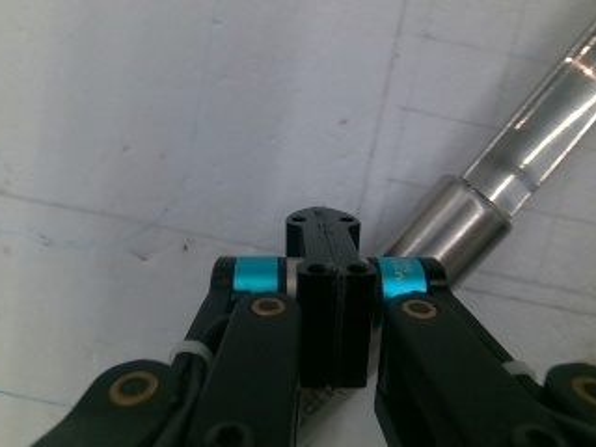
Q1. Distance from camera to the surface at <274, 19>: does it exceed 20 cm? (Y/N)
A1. N.

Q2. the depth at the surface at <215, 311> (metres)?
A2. 0.072 m.

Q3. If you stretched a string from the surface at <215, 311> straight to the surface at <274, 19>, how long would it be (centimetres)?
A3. 8.2 cm.

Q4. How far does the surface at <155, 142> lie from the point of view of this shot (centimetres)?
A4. 11.5 cm.

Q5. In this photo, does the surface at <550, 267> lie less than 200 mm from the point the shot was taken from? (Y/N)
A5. Y.

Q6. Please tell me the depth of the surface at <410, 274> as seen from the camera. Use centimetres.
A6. 7.8 cm.

